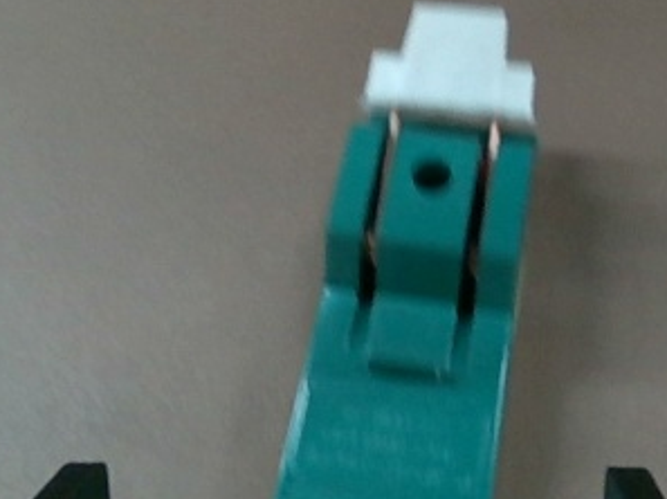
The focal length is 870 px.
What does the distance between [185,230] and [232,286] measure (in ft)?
0.073

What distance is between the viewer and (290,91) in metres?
0.257

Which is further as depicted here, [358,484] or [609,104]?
[609,104]

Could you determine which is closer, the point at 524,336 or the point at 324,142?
the point at 524,336

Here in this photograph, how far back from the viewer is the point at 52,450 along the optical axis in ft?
0.725

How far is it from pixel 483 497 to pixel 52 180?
152mm

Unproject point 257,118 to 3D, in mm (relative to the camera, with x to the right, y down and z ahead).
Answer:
(-22, -38, 254)

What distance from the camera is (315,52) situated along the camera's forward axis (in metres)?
0.262

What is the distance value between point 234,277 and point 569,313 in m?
0.087

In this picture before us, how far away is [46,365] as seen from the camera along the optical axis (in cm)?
23.0

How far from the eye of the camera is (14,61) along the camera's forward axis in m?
0.274

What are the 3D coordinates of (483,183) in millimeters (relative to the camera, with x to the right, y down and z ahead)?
(33, -15, 189)

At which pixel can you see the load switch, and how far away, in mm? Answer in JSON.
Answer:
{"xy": [409, 407], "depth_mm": 182}

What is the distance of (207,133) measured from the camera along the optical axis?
0.834 feet

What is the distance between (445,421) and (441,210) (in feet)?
0.142

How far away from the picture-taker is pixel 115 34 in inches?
10.76

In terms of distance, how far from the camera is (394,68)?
19.7 cm

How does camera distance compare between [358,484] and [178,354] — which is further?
[178,354]
